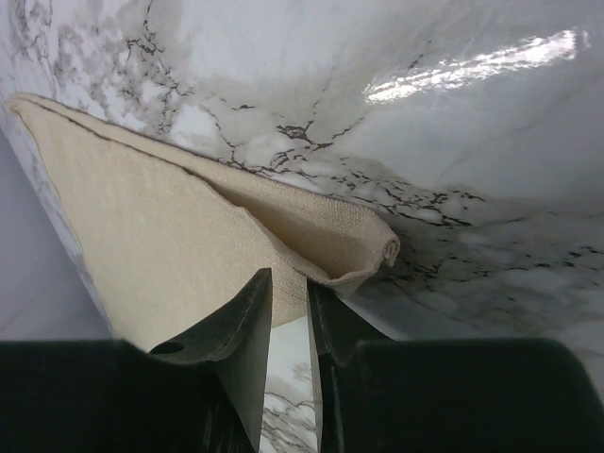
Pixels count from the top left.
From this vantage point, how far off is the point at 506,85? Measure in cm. Depth: 7.6 centimeters.
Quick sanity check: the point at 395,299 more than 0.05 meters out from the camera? yes
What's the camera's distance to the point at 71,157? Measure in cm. Its depth is about 34.2 centimeters.
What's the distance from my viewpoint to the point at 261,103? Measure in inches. The depth is 5.2 inches.
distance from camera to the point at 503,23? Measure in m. Estimated at 0.072 meters.
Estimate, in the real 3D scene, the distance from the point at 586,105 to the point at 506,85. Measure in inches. approx 0.6 inches
